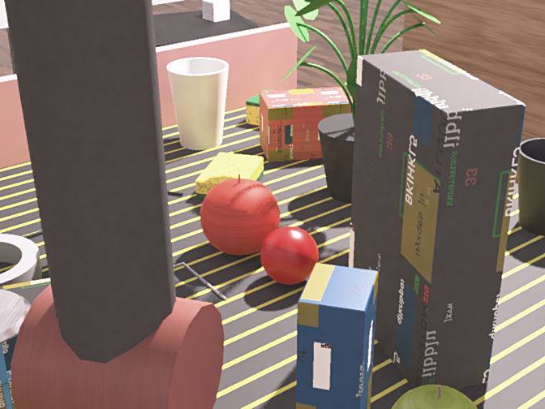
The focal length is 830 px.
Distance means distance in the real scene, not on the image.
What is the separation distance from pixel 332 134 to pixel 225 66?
230 mm

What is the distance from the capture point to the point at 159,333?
0.423 m

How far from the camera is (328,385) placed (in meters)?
0.468

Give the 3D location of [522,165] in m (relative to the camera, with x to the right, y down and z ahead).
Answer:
(0.270, -0.042, 0.885)

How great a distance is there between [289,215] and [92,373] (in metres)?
0.547

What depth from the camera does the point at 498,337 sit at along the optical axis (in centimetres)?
73.3

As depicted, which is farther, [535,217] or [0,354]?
[535,217]

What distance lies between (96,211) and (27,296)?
397 millimetres

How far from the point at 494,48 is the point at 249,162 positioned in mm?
541

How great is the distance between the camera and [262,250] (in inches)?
31.53

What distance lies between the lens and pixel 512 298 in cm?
79.0

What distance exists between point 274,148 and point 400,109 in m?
0.475

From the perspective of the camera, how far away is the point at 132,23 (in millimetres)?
353

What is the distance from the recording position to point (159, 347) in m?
0.417

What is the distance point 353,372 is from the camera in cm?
45.9

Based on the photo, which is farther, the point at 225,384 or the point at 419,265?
the point at 225,384

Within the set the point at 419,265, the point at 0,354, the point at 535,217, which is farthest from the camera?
the point at 535,217

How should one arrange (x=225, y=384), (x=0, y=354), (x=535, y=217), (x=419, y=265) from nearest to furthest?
(x=0, y=354) < (x=419, y=265) < (x=225, y=384) < (x=535, y=217)

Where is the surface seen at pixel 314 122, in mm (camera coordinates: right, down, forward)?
(55, -108, 1078)

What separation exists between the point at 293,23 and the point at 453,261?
453mm

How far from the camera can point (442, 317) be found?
0.629m

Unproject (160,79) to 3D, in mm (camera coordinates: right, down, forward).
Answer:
(-159, -178, 1182)
